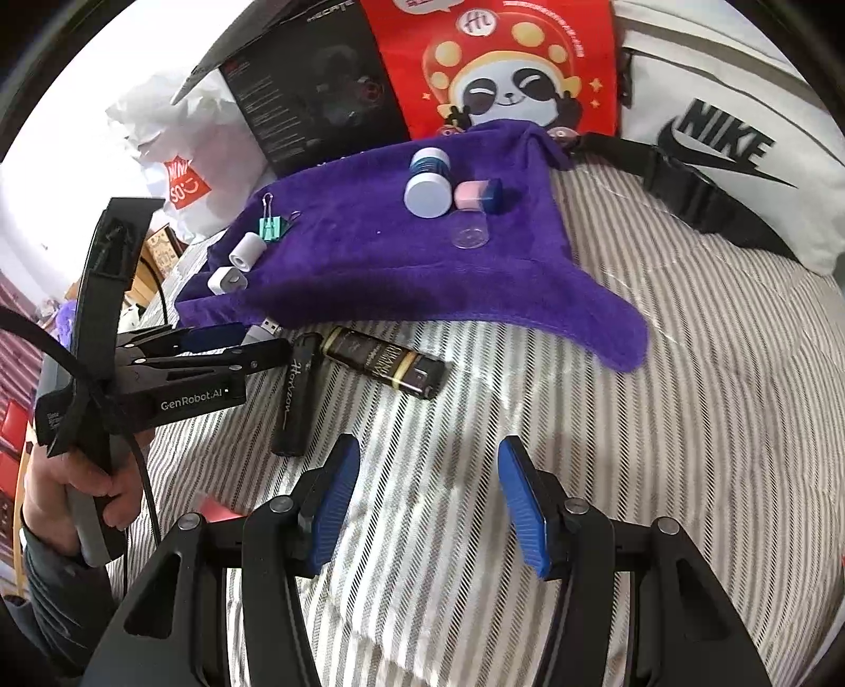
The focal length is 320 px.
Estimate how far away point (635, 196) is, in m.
0.214
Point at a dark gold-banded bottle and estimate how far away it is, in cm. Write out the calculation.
Position in the image: (385, 367)
Endpoints: (377, 380), (391, 343)
Span in pixels = √((391 - 377)² + (380 - 343)²) = 40 px
True span ≈ 2.2 cm
Depth = focal length · true span / span in pixels = 320 · 2.2 / 40 = 17.6 cm
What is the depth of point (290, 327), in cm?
22.3
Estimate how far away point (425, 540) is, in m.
0.127
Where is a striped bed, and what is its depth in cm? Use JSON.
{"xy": [659, 421], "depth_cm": 12.5}
